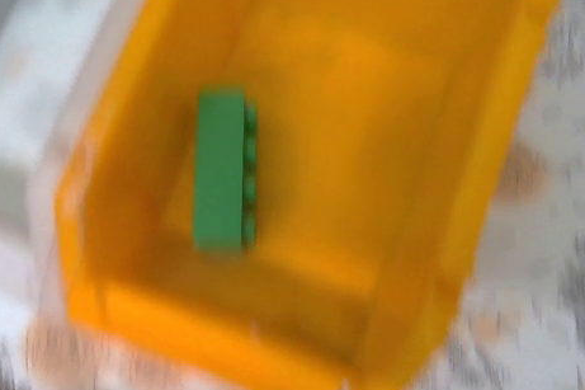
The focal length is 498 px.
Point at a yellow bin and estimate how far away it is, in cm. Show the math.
Location: (448, 186)
Opposite edges: (110, 74), (489, 196)
Apparent size = sqrt((489 - 110)**2 + (196 - 74)**2) = 398 px
Actual size ~ 12.0 cm
Depth = focal length * actual size / apparent size = 498 * 12.0 / 398 = 15.0 cm
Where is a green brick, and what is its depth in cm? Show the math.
Location: (222, 170)
Opposite edges: (222, 249), (228, 89)
Apparent size = sqrt((228 - 222)**2 + (249 - 89)**2) = 160 px
Actual size ~ 6.5 cm
Depth = focal length * actual size / apparent size = 498 * 6.5 / 160 = 20.2 cm
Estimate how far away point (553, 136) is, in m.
0.214
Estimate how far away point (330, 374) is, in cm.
16.7
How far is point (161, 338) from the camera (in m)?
0.180
